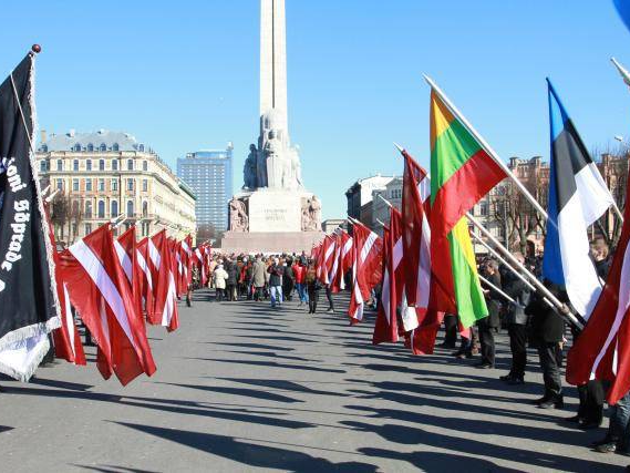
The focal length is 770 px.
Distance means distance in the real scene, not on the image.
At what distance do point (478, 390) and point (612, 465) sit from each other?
371 centimetres

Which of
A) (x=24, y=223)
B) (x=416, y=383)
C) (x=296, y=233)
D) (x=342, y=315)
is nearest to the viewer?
(x=24, y=223)

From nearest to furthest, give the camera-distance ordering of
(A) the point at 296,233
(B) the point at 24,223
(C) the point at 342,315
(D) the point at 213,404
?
(B) the point at 24,223 → (D) the point at 213,404 → (C) the point at 342,315 → (A) the point at 296,233

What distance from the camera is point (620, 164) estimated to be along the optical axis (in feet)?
126

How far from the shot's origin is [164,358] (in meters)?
13.2

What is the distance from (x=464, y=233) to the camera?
9009 millimetres

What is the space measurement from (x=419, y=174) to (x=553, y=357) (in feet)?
8.83

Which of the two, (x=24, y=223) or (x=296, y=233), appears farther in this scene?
(x=296, y=233)

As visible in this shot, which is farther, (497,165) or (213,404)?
(213,404)

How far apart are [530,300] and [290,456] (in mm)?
3959

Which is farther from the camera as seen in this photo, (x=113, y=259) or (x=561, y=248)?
(x=113, y=259)

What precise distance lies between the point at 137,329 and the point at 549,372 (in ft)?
15.8

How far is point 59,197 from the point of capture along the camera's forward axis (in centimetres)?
7342

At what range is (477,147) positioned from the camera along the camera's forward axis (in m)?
7.22

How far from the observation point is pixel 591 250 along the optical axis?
7.94m

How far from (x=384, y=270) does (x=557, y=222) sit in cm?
574

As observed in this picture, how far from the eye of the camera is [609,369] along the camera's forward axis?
5.27 metres

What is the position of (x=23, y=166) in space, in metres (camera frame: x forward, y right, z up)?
(6.32, -2.41, 0.58)

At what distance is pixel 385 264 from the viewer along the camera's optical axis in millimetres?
12110

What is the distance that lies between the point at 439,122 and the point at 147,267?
10072 millimetres

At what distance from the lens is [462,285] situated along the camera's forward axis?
8.58m

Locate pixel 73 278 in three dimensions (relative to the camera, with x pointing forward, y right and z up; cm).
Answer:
(938, -296, -52)

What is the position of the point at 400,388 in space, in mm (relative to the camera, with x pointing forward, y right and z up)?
(10368, 1148, -2043)
